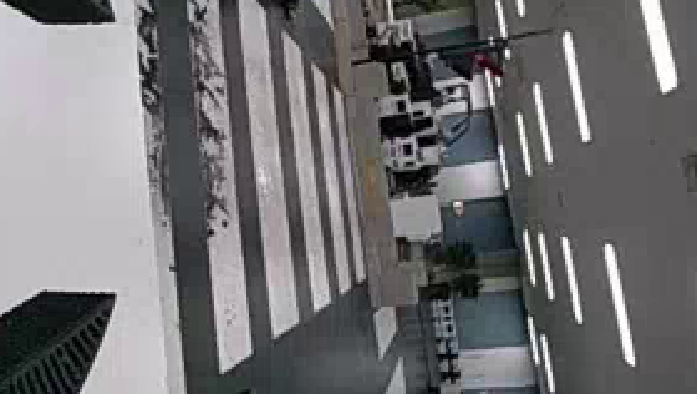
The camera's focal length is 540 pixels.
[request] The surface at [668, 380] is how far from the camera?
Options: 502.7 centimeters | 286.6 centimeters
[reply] 502.7 centimeters
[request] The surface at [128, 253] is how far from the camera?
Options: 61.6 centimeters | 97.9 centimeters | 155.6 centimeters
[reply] 61.6 centimeters
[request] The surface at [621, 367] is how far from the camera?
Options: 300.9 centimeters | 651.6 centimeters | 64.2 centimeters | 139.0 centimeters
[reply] 651.6 centimeters
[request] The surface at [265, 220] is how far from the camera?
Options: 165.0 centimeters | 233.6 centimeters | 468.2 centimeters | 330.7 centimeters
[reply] 330.7 centimeters
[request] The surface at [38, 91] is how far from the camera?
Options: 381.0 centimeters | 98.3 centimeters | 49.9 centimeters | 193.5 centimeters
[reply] 49.9 centimeters
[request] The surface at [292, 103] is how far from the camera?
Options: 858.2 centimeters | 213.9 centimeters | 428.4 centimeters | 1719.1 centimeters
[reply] 428.4 centimeters
